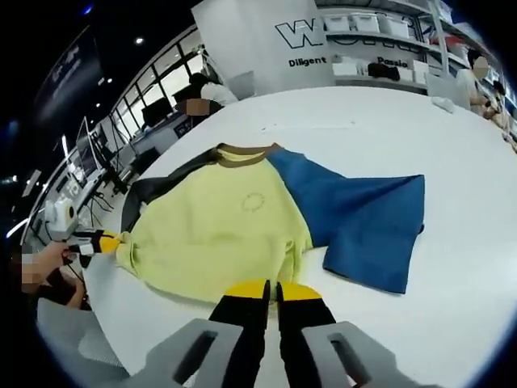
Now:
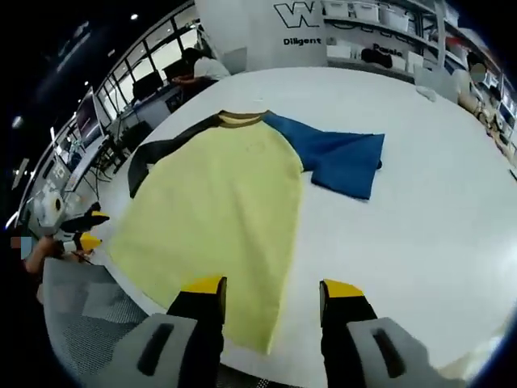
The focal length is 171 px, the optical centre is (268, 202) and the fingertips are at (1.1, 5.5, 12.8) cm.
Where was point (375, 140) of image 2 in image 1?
[413, 187]
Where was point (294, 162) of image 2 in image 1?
[299, 230]
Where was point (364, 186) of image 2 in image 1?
[399, 272]
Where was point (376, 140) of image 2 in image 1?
[415, 187]
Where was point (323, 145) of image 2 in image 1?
[344, 202]
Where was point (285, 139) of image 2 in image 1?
[290, 189]
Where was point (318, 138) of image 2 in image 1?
[338, 189]
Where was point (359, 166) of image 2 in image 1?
[393, 235]
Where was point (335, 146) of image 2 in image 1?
[362, 203]
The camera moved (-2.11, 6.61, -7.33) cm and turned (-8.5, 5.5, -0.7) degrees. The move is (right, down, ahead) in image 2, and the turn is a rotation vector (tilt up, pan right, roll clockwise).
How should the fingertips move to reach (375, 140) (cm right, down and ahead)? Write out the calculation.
Match in image 1: (413, 187)
Lens distortion: too large to triangulate
Depth by eye ≈ 23.0 cm
Right of the camera ≈ 17.8 cm
Down from the camera ≈ -10.4 cm
From the fingertips = (right, down, depth) - fingertips = (17.8, -10.4, 23.0) - (1.1, 5.5, 12.8) = (16.7, -15.9, 10.2) cm
If I closed now, would that point be between the fingertips? no
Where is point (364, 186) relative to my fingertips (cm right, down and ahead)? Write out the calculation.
Match in image 1: (399, 272)
Lens distortion: too large to triangulate
Depth by eye ≈ 20.9 cm
Right of the camera ≈ 13.3 cm
Down from the camera ≈ -2.2 cm
From the fingertips = (right, down, depth) - fingertips = (13.3, -2.2, 20.9) - (1.1, 5.5, 12.8) = (12.2, -7.7, 8.1) cm
If I closed now, would that point be between the fingertips? no
